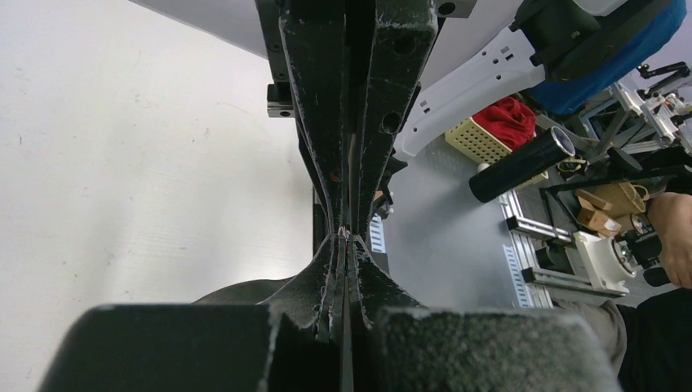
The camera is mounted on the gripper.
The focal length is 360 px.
(1) I need the width of the black cylinder @ (548,149).
Solution: 0.064 m
(2) Compare the black cylinder @ (548,149) with the yellow basket: which one is closer to the camera?
Solution: the black cylinder
